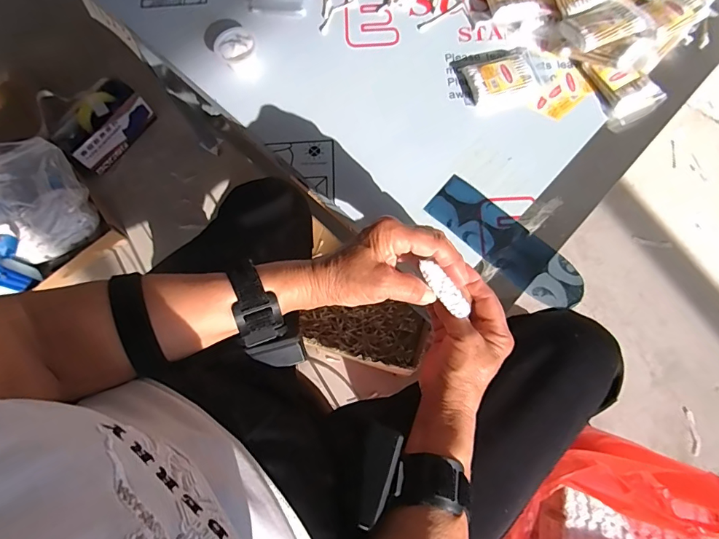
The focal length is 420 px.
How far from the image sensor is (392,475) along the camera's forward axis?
1.004 feet

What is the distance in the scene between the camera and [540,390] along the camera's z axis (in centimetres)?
38.5

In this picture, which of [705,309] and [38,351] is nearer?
[38,351]

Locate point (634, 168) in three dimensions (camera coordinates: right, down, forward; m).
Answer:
(0.640, -0.235, 0.972)

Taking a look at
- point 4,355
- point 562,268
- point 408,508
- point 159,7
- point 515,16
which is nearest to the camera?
point 4,355

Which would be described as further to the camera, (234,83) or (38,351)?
(234,83)

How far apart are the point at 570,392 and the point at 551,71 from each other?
0.392 meters

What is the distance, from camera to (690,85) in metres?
0.517

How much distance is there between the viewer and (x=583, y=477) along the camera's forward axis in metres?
0.534

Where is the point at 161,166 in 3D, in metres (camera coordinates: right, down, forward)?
(-0.486, -0.253, 1.025)

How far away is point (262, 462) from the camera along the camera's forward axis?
0.280m

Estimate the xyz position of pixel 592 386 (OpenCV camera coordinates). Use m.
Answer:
(0.222, 0.111, 0.398)

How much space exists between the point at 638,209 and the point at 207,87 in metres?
0.929

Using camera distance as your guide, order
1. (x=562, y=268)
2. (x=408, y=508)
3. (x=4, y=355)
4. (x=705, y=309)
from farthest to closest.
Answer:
(x=705, y=309) > (x=562, y=268) > (x=408, y=508) > (x=4, y=355)

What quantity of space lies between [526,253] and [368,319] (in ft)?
1.513

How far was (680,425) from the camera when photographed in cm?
82.6

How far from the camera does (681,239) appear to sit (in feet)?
3.043

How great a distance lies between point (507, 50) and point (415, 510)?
0.536 m

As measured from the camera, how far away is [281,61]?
1.768 ft

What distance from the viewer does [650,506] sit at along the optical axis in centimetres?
46.1

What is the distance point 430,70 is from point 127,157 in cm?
82.4

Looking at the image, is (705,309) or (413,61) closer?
(413,61)

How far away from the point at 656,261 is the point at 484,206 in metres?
0.670
